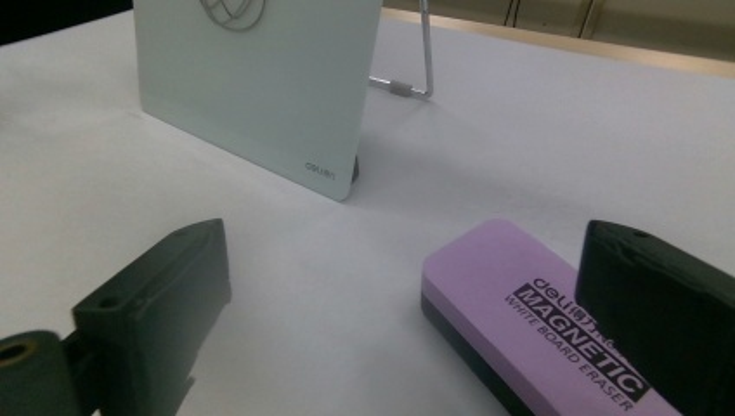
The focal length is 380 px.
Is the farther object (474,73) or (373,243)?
(474,73)

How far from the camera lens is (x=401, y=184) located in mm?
230

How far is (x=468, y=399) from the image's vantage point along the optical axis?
13.9 centimetres

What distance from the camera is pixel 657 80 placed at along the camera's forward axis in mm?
316

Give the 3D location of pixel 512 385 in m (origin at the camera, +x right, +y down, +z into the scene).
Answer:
(0.048, 0.059, 0.125)

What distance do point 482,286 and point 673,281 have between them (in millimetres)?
79

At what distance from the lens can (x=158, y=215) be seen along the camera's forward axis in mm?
218

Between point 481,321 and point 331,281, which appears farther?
point 331,281

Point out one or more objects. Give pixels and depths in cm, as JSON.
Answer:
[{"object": "eraser", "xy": [546, 319], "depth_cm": 13.1}, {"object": "whiteboard", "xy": [260, 96], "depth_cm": 23.1}]

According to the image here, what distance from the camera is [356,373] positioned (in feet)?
0.48

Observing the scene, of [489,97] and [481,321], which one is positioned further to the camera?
[489,97]

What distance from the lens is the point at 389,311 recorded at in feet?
0.55

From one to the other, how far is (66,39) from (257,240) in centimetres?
44.6

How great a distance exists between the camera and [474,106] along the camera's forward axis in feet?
0.96

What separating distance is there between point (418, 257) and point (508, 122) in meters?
0.15

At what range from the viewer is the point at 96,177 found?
9.73 inches

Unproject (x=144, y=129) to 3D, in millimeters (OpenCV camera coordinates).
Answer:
(-172, -61, 289)
